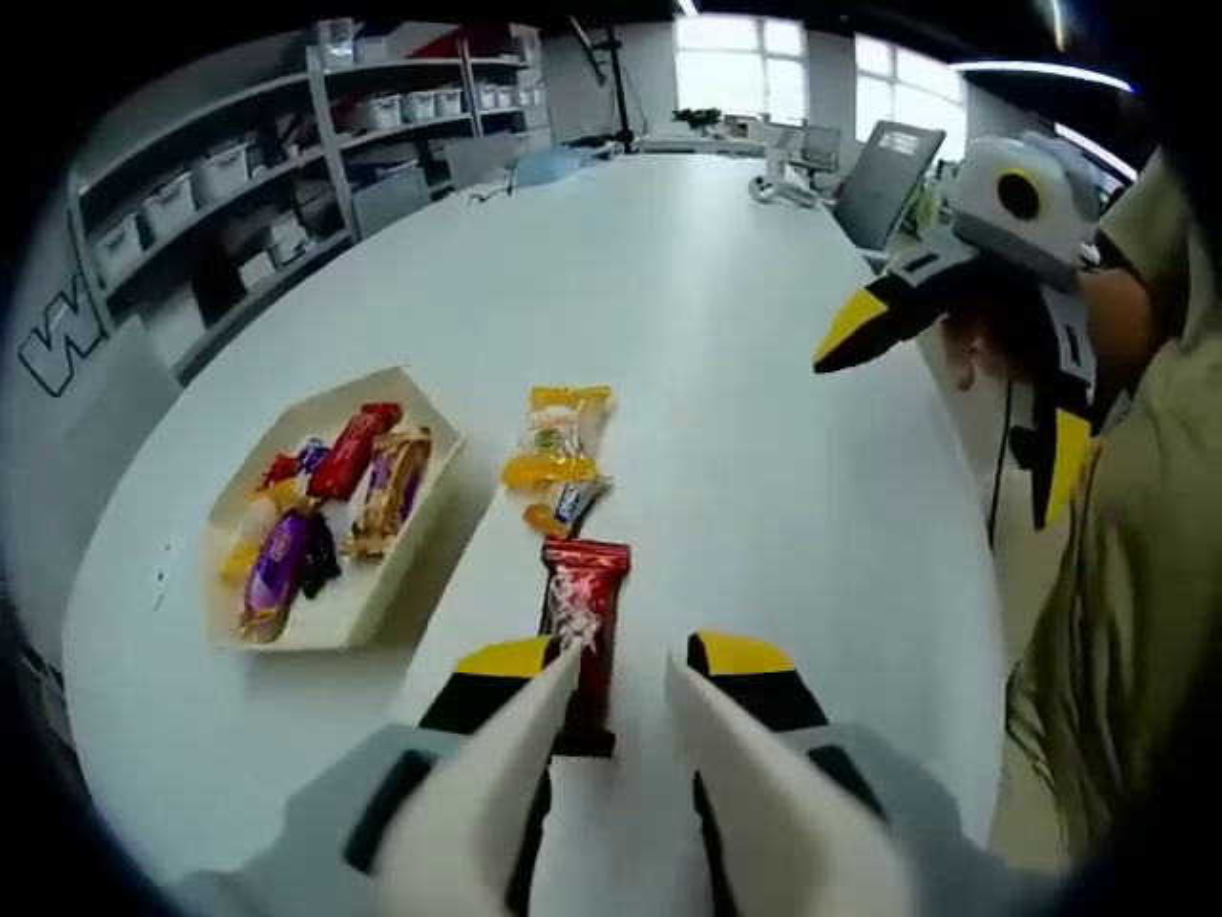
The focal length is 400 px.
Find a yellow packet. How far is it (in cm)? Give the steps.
Position in the image: (558, 447)
Edge pixels: (524, 429), (597, 443)
Apparent span = sqrt((597 - 524)^2 + (443 - 429)^2) = 74 px
Actual span ≈ 4.0 cm
Depth = focal length * actual span / apparent span = 400 * 4.0 / 74 = 21.6 cm
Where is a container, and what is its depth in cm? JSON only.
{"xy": [354, 621], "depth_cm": 12.3}
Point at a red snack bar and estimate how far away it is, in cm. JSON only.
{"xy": [333, 482], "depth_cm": 19.1}
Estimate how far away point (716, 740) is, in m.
0.07
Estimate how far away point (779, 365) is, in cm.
25.3
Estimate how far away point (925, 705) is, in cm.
10.6
